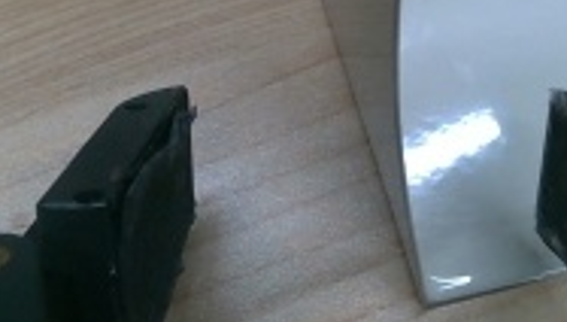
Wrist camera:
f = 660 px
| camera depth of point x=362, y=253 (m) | 0.11 |
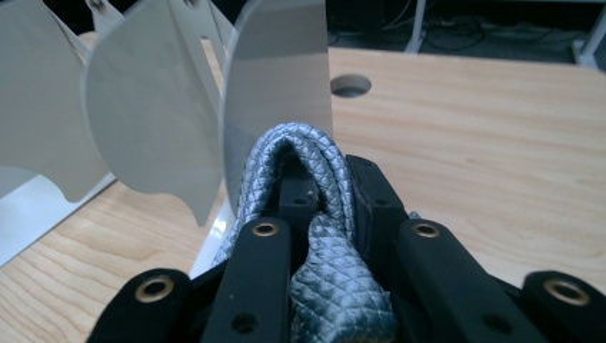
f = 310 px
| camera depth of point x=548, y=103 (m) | 0.29 |
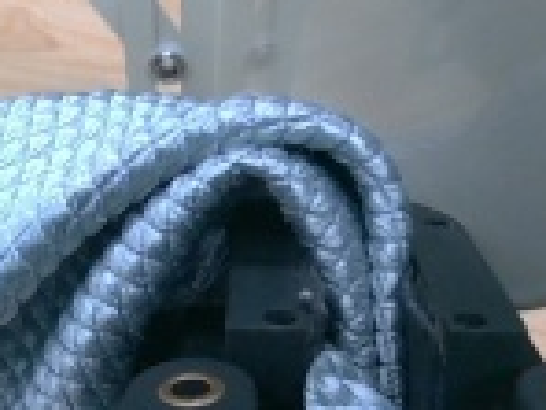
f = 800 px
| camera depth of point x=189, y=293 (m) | 0.10 |
